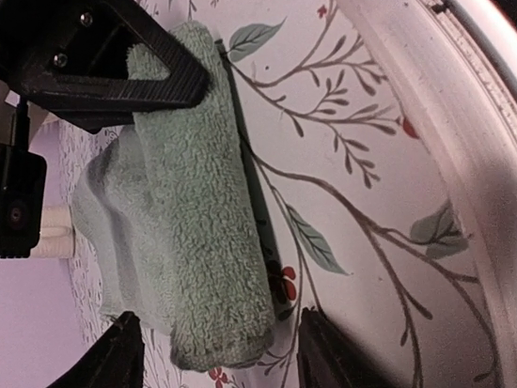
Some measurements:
[request] sideways and vertical correction to aim the gripper at the towel at (163, 209)? Use centimeters.
[reply] 1.9 centimetres left, then 2.9 centimetres up
[request] Give the along-axis distance from the fingertip plane to the towel at (163, 209). Use centimeters.
[reply] 2.6 centimetres
